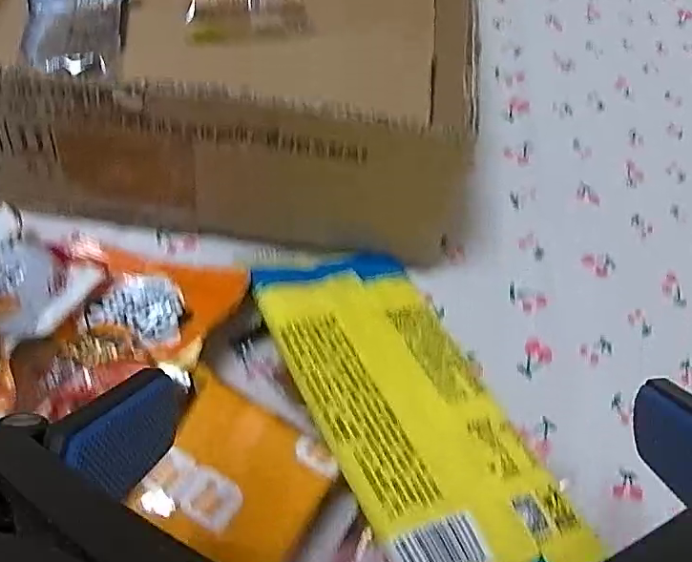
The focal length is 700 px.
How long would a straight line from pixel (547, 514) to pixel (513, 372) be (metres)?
Straight line: 0.081 m.

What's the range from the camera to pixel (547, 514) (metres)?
Close to 0.205 m.

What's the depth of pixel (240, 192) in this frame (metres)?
0.262 m, roughly.

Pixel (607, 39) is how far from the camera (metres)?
Looks like 0.427 m.

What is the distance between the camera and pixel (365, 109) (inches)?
The depth is 12.8 in.

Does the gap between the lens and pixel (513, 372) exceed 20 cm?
yes

